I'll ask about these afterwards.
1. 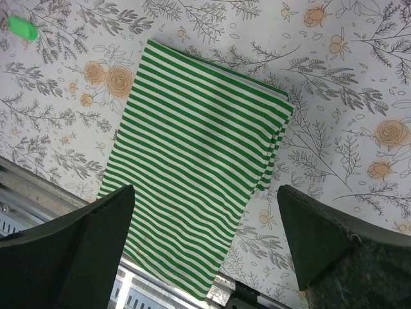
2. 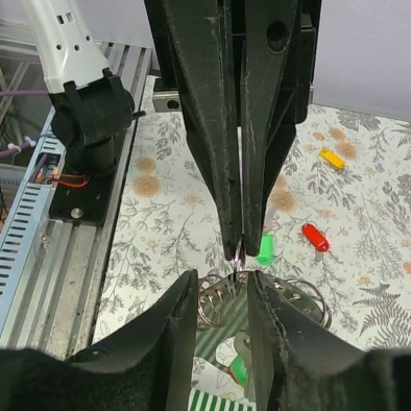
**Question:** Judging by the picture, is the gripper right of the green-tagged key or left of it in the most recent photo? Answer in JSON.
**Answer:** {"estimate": "left"}

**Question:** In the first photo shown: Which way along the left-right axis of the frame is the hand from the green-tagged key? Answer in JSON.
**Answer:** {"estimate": "right"}

